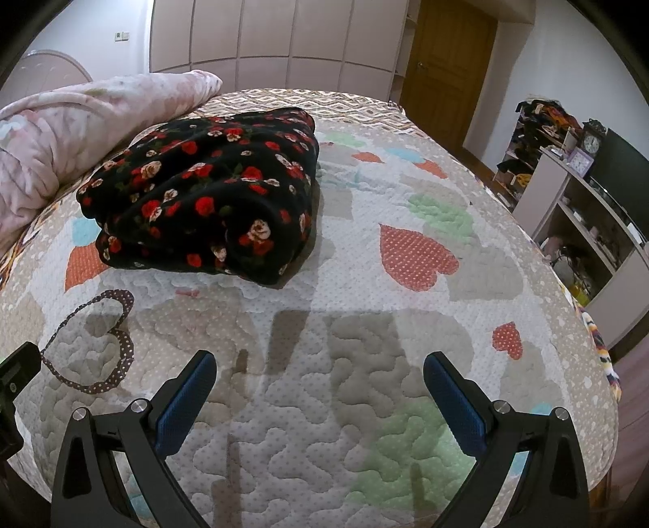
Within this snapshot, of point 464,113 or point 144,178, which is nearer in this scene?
point 144,178

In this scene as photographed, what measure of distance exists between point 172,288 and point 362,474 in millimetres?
202

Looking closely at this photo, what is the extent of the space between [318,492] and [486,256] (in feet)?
1.005

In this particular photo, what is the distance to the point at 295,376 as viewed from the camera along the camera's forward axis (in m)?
0.154

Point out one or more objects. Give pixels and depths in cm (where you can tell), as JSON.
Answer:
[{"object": "garment", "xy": [211, 203], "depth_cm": 13.5}, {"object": "brown wooden door", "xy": [446, 68]}]

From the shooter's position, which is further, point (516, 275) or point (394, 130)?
point (394, 130)

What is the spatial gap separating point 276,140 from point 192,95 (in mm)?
869

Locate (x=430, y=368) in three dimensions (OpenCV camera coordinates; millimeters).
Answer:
(51, 42, 103)

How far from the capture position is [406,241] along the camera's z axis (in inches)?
10.24

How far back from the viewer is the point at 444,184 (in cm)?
39.0

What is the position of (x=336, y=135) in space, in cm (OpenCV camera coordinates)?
(3.5, -32.6, 49.8)

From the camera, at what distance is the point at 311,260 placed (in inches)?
8.81

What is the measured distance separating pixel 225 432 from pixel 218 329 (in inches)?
2.95

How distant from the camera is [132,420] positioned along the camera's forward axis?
51 mm

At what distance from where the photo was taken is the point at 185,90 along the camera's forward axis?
60.6cm

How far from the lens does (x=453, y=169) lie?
1.546ft

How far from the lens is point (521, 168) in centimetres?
144.0
